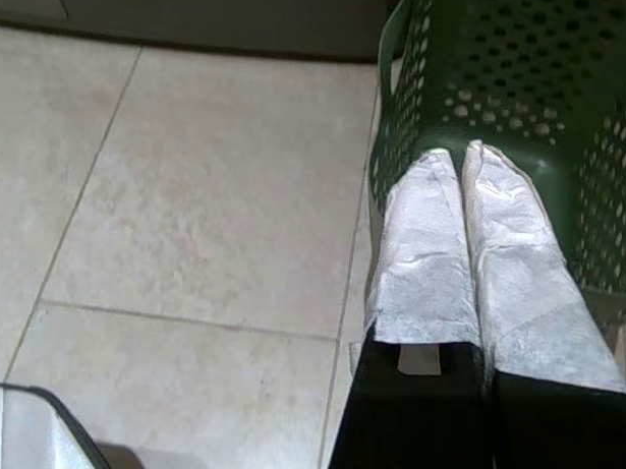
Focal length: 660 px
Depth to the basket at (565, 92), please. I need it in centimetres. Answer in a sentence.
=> The distance from the camera to the basket at (565, 92) is 75.8 centimetres.
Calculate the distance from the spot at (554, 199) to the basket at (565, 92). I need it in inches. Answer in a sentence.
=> The real-world distance between the spot at (554, 199) and the basket at (565, 92) is approximately 5.9 inches.
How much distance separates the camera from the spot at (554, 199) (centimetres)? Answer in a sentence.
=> The spot at (554, 199) is at a depth of 83.4 centimetres.
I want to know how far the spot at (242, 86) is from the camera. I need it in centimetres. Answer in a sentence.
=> Along the camera's viewing axis, the spot at (242, 86) is 91.7 centimetres out.
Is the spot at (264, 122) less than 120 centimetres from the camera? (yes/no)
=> yes
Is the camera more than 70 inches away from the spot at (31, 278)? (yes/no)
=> no
